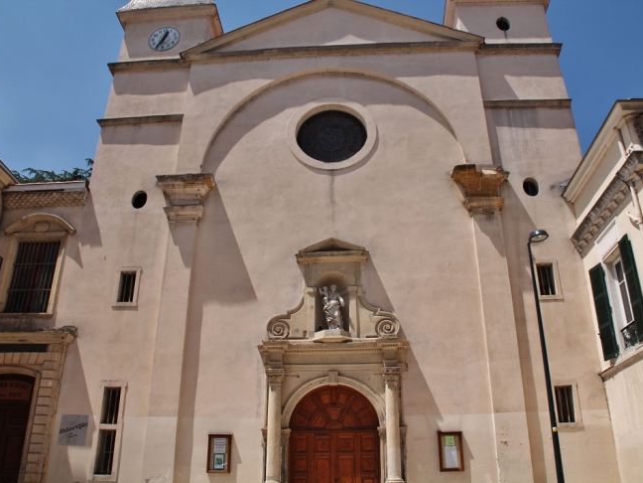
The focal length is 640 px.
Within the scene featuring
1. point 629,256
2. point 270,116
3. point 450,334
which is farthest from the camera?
point 270,116

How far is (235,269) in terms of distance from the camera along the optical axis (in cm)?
1699

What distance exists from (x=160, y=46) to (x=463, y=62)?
31.7 ft

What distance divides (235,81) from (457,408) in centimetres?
1140

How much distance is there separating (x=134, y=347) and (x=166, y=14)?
11.3 m

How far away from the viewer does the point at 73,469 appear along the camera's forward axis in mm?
15396

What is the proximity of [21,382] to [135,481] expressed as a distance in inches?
164

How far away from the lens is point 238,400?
15.6 meters

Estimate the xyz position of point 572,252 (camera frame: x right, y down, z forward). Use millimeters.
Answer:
(6458, 294, 16357)

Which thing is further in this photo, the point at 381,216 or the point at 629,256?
the point at 381,216

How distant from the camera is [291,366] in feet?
51.3

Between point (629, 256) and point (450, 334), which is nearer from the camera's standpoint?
point (629, 256)

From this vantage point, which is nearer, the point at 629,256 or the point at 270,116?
the point at 629,256

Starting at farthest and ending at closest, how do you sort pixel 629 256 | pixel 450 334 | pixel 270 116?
pixel 270 116, pixel 450 334, pixel 629 256

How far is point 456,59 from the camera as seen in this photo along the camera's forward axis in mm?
19125

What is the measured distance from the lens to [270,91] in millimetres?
19316

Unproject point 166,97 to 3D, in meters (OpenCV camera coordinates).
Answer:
(-4.77, -4.41, 19.77)

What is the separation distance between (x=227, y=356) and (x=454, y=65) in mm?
10740

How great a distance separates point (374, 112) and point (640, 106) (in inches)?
294

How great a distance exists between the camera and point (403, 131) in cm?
1827

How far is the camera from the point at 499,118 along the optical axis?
18353 mm

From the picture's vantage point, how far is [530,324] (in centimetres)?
1568

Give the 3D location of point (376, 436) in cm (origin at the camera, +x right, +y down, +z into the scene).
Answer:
(130, 461, 1510)
